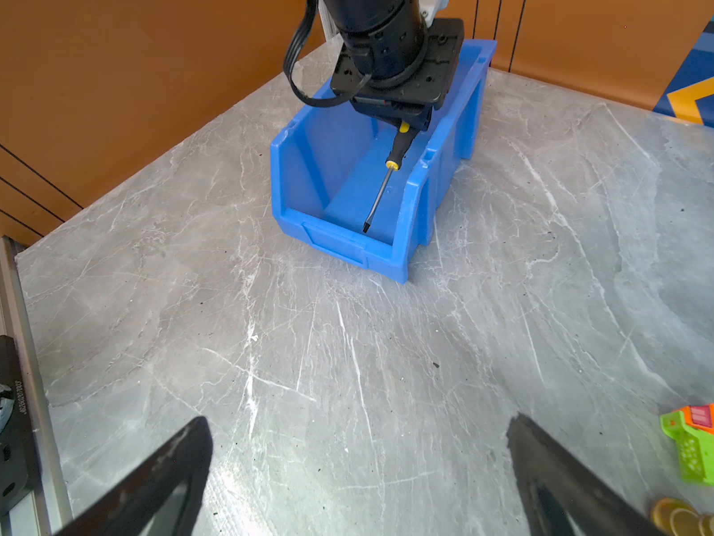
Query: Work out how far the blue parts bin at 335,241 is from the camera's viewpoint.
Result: approx. 29.5 cm
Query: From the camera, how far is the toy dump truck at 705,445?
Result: approx. 18.9 cm
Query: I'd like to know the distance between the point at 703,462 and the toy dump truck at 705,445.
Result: approx. 0.9 cm
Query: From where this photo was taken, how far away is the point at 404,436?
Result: approx. 24.6 cm
